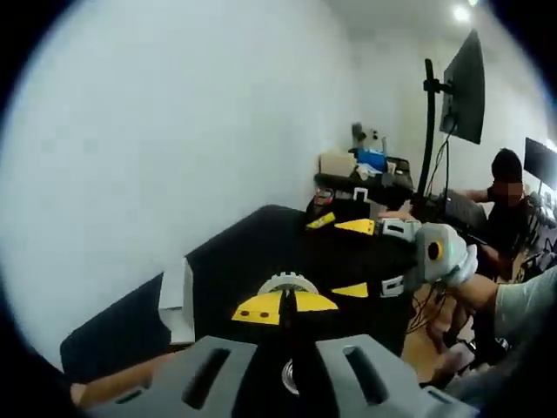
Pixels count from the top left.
distance camera to point (x=210, y=277) (centimetres): 48.4
point (x=368, y=172) distance to camera (centimetres): 118.7
camera-nearest of point (x=305, y=166) and point (x=266, y=279): point (x=266, y=279)
